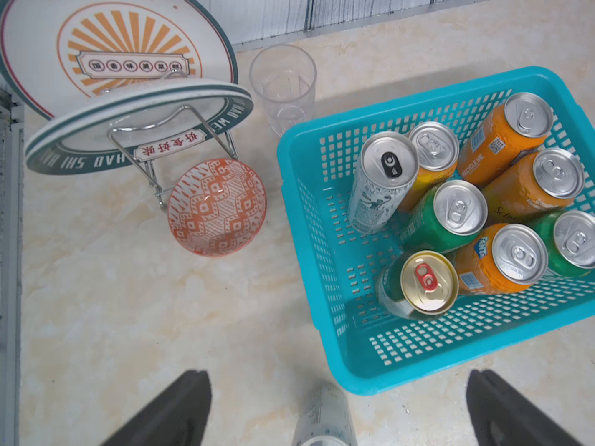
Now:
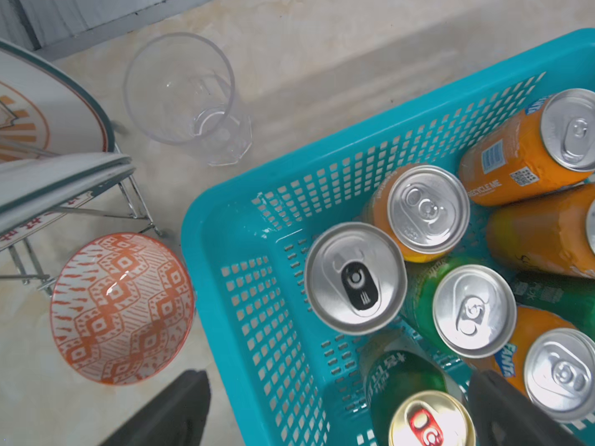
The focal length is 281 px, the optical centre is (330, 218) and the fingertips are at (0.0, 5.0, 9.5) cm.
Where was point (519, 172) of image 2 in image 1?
[493, 142]
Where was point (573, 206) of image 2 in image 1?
[526, 161]
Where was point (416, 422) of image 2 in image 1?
[419, 271]
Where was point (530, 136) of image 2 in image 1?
[498, 117]
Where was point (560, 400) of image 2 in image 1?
[517, 271]
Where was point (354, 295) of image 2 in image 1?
[388, 169]
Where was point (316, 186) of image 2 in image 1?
[359, 142]
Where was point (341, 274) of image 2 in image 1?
[381, 157]
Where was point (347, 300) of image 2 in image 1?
[383, 171]
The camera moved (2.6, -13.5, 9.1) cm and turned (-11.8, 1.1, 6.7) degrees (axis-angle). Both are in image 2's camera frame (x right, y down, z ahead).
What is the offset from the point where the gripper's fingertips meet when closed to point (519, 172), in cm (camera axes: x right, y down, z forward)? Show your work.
Same point in image 1: (493, 142)
Lens distortion: small
Corrected for the turn = (493, 142) rotated by (11.8, -1.1, -6.7) degrees = (486, 56)
Shift in y = 56 - 172 = -116 px
Pixels from centre = 56 - 218 = -162 px
Depth = (focal length * move down - pixels from centre * move ahead) / shift = (281 * (-13.5) - (-162) * 9.1) / (-116) = (-3793.5 - (-1474.2)) / (-116) = -2319.3 / (-116) = 20.0 cm
Right of the camera: about 13.5 cm
Down from the camera: about -3.1 cm
From the fingertips = (right, down, depth) - fingertips = (13.5, -3.1, 20.0) - (0.0, 5.0, 9.5) = (13.5, -8.1, 10.5) cm
If I closed now, would that point be between the fingertips? no
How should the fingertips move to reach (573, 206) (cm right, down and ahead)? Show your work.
Same point in image 1: (526, 161)
Lens distortion: small
Corrected for the turn = (526, 161) rotated by (11.8, -1.1, -6.7) degrees = (520, 74)
Shift in y = 74 - 206 = -132 px
Pixels from centre = 74 - 218 = -144 px
Depth = (focal length * move down - pixels from centre * move ahead) / shift = (281 * (-13.5) - (-144) * 9.1) / (-132) = (-3793.5 - (-1310.4)) / (-132) = -2483.1 / (-132) = 18.8 cm
Right of the camera = (x - centre x) * depth / focal length = (573 - 330) * 18.8 / 281 = 16.3 cm
Down from the camera = (y - centre y) * depth / focal length = (206 - 218) * 18.8 / 281 = -0.8 cm
From the fingertips = (right, down, depth) - fingertips = (16.3, -0.8, 18.8) - (0.0, 5.0, 9.5) = (16.3, -5.8, 9.3) cm
If I closed now, would that point be between the fingertips? no
